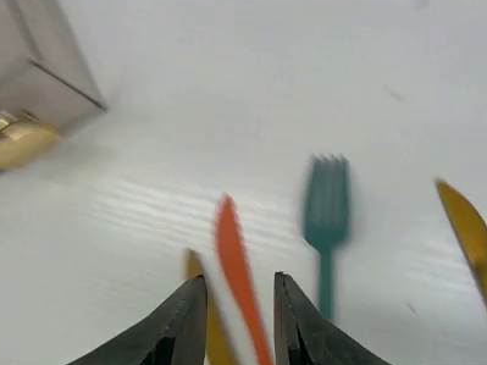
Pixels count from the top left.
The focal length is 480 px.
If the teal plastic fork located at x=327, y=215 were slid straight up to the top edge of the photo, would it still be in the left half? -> No
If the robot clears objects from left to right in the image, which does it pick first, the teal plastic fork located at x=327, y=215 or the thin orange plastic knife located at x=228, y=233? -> The thin orange plastic knife
